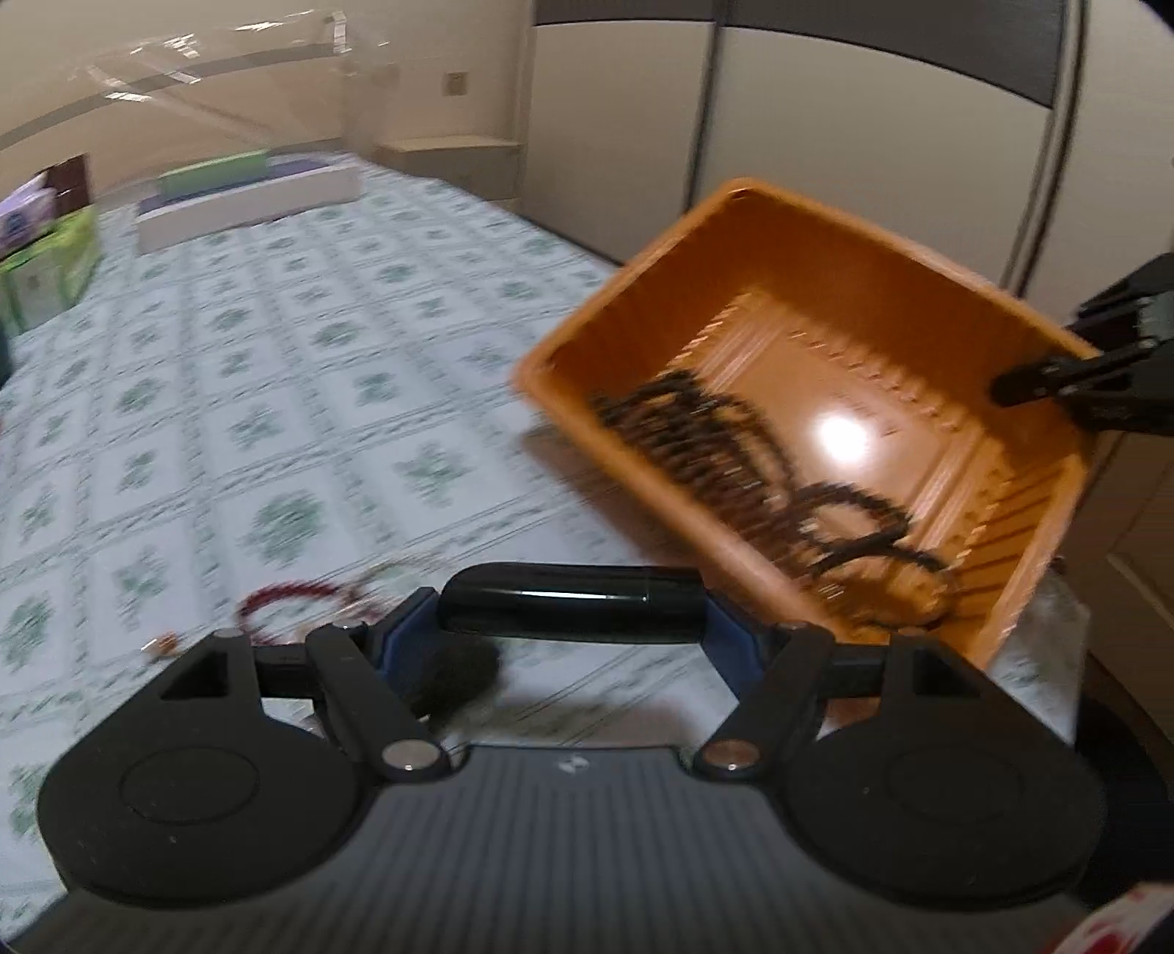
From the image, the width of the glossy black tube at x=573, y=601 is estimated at 2.1 centimetres.
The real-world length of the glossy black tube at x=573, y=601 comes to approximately 7.1 centimetres.
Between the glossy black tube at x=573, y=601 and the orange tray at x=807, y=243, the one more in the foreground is the glossy black tube.
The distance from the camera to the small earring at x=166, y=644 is 18.3 centimetres.
